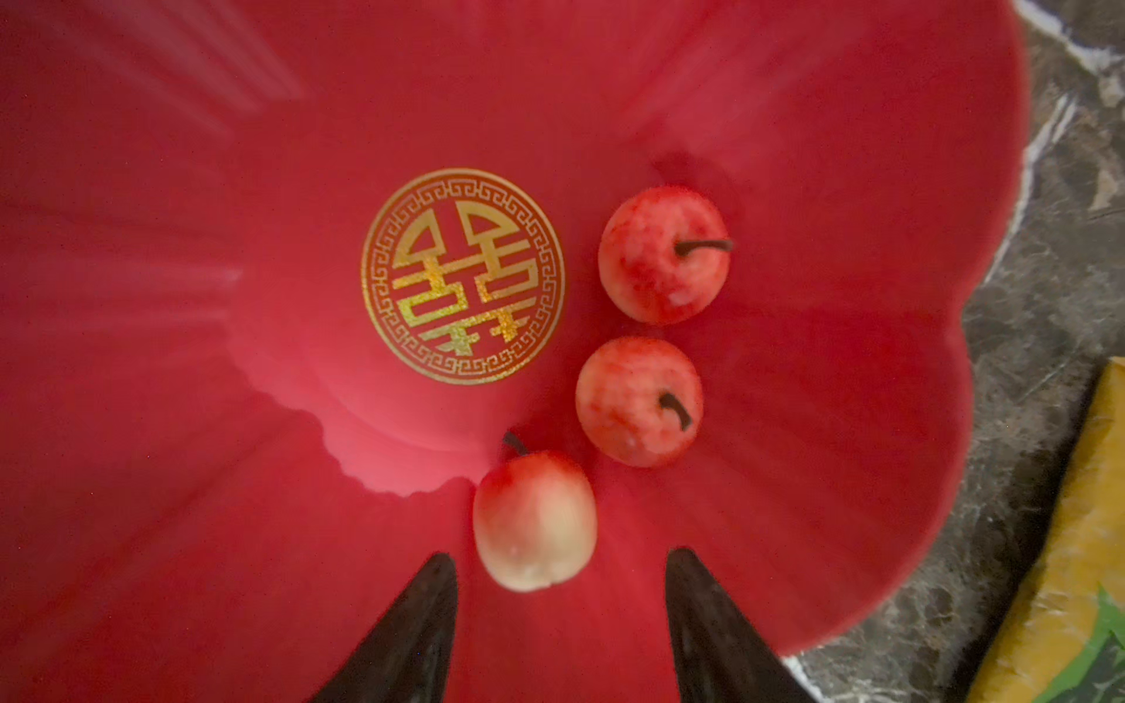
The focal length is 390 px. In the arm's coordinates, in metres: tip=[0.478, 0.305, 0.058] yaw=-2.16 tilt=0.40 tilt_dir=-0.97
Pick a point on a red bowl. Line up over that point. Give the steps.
Red bowl: pixel (259, 406)
Where the gripper would land: (559, 556)
Gap right in the picture: about -0.082 m
Gap up in the picture: about 0.033 m
Picture right, in the arm's axes = (cos(yaw), sin(yaw)) = (cos(-2.16), sin(-2.16)) = (-0.556, -0.831)
Picture up, in the arm's axes = (-sin(yaw), cos(yaw)) = (0.831, -0.556)
Move = gap right * picture right + gap up * picture up = -0.082 * (-0.556, -0.831) + 0.033 * (0.831, -0.556) = (0.073, 0.050) m
New position = tip + move = (0.478, 0.305) + (0.073, 0.050) = (0.551, 0.355) m
Distance to move = sqrt(0.073^2 + 0.050^2) = 0.088 m
Lined up already (within 0.02 m)? 0.088 >= 0.02, so no
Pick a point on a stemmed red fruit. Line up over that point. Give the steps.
Stemmed red fruit: pixel (665, 247)
Where the gripper would land: (559, 556)
Gap right in the picture: about 0.026 m
Gap up in the picture: about 0.074 m
Picture right, in the arm's axes = (cos(yaw), sin(yaw)) = (cos(-2.16), sin(-2.16)) = (-0.556, -0.831)
Picture up, in the arm's axes = (-sin(yaw), cos(yaw)) = (0.831, -0.556)
Move = gap right * picture right + gap up * picture up = 0.026 * (-0.556, -0.831) + 0.074 * (0.831, -0.556) = (0.047, -0.063) m
New position = tip + move = (0.478, 0.305) + (0.047, -0.063) = (0.525, 0.242) m
Distance to move = sqrt(0.047^2 + (-0.063)^2) = 0.079 m
Lined up already (within 0.02 m)? 0.079 >= 0.02, so no
